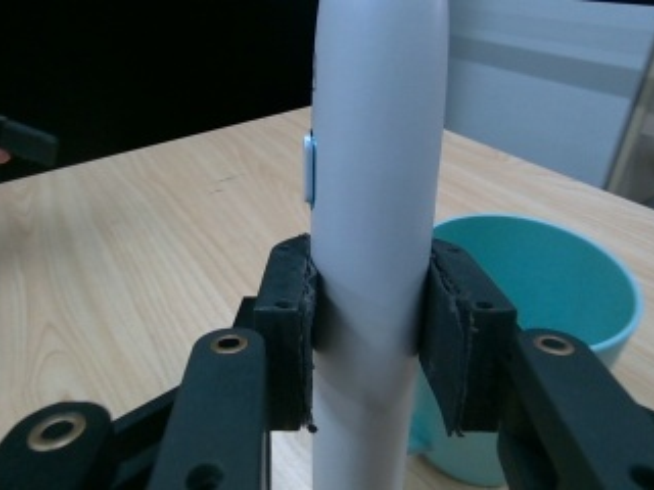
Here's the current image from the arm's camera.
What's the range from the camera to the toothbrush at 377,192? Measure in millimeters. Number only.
79
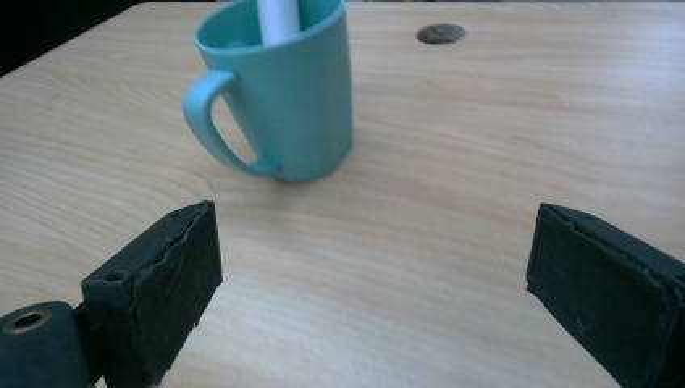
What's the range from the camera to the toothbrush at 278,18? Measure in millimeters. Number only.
214
